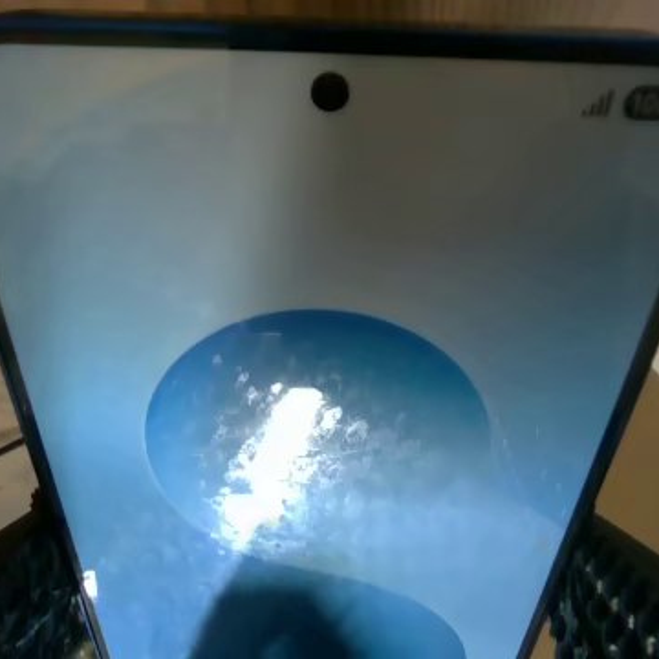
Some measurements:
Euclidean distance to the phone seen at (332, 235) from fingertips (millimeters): 53
